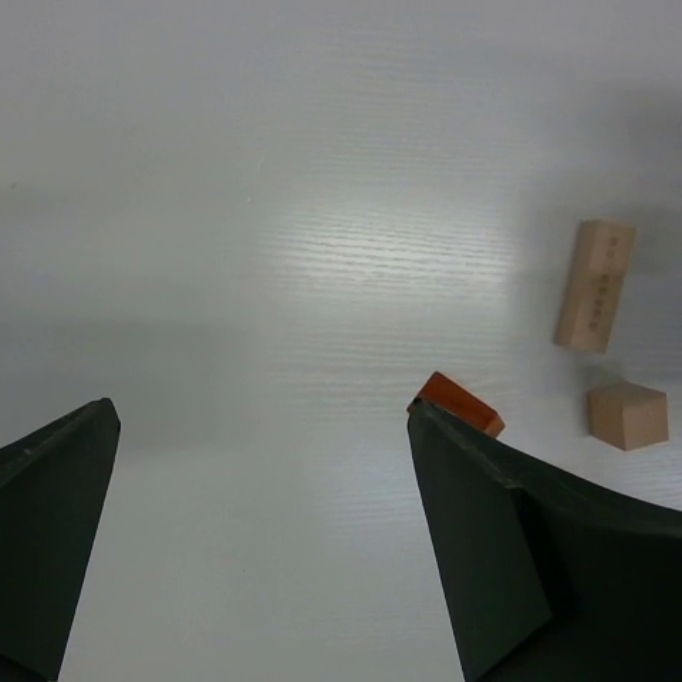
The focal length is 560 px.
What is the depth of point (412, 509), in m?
0.337
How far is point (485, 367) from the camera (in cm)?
32.9
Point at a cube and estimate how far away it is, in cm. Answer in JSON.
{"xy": [628, 412], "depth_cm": 31.6}
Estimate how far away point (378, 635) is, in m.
0.348
